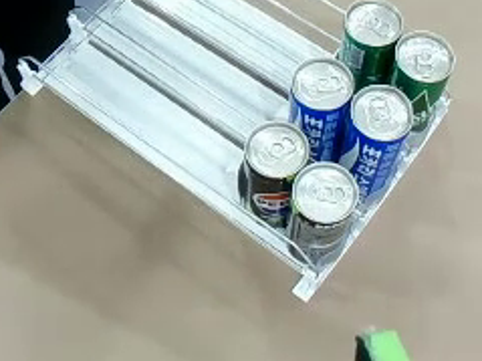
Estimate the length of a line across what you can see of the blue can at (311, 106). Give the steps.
Physical span ≈ 4.6 cm
Edge pixels: (291, 103), (346, 113)
Span in pixels = √((346 - 291)² + (113 - 103)²) = 56 px
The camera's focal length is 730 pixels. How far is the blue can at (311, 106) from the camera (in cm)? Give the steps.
Distance = focal length × physical span / span in pixels = 730 × 4.6 / 56 = 60.0 cm
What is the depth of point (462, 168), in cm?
67.8
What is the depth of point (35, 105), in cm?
76.7
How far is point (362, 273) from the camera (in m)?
0.643
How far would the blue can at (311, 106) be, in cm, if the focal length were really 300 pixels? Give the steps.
Distance = focal length × physical span / span in pixels = 300 × 4.6 / 56 = 24.6 cm
